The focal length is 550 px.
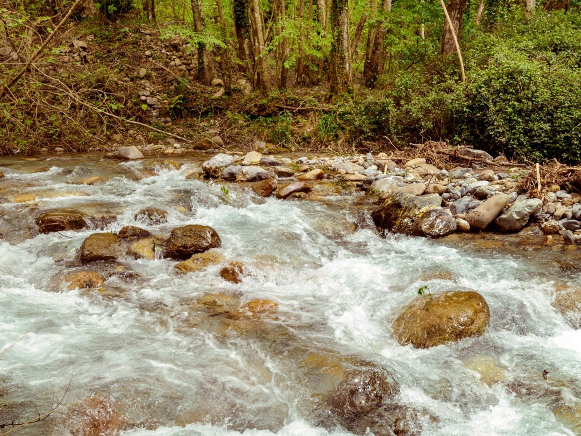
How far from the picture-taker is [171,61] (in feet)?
59.3

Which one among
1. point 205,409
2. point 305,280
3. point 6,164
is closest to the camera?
point 205,409

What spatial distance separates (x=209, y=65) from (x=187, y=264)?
1123 centimetres

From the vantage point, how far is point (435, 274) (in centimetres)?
635

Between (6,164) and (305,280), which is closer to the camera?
(305,280)

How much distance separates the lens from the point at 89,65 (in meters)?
16.2

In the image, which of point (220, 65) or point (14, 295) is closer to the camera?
point (14, 295)

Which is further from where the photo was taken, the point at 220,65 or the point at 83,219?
the point at 220,65

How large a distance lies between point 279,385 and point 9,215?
18.1ft

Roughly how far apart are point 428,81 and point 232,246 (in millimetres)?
8048

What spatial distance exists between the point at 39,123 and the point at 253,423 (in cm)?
1081

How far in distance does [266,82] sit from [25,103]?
6094 mm

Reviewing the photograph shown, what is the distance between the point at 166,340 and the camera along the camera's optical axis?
5024mm

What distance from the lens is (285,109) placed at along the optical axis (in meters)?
14.7

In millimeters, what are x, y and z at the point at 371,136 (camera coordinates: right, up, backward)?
(1865, 1861, -12467)

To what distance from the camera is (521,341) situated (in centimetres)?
507

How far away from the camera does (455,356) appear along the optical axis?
15.7 feet

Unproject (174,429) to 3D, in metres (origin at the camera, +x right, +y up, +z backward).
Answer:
(-0.81, -1.48, -3.83)

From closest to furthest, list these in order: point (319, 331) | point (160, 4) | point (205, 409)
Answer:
point (205, 409) → point (319, 331) → point (160, 4)

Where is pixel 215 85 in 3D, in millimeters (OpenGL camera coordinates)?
(-2231, 3928, -16382)

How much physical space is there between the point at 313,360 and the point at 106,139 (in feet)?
35.8

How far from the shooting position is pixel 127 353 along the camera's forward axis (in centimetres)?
476

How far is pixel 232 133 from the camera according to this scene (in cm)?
1466
